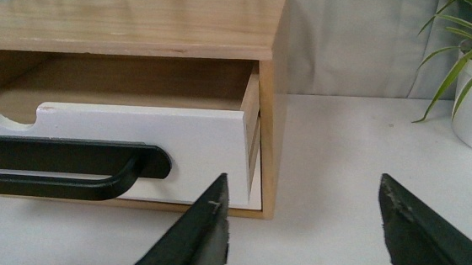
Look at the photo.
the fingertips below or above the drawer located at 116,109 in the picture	below
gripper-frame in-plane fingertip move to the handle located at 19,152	left by 7.2 in and down by 3.0 in
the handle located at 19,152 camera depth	9.2 in
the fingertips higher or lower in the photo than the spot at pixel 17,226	higher
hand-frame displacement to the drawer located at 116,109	left by 4.2 in, down by 1.6 in and forward by 4.3 in
